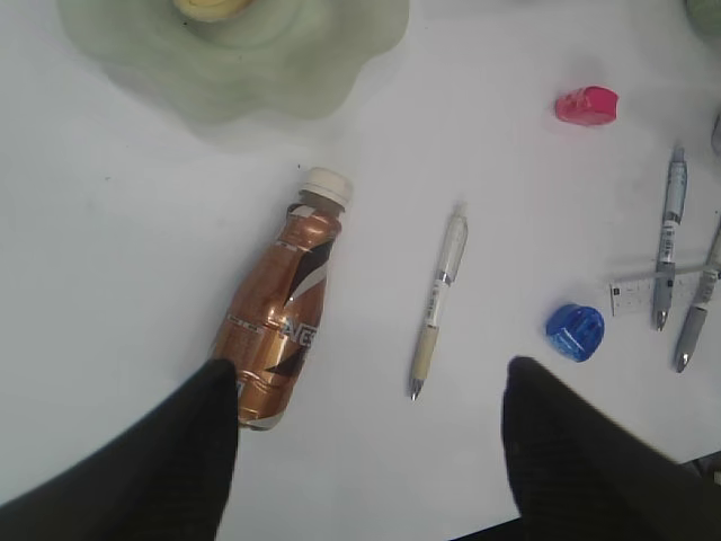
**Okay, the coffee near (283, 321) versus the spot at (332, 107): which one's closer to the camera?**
coffee near (283, 321)

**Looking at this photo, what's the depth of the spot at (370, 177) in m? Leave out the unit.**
0.399

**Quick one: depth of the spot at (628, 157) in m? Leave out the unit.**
0.448

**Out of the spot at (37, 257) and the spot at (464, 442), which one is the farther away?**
spot at (464, 442)

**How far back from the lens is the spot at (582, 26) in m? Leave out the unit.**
0.439

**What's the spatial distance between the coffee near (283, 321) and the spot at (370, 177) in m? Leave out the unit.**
0.130

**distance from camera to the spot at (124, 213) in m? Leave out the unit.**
0.361

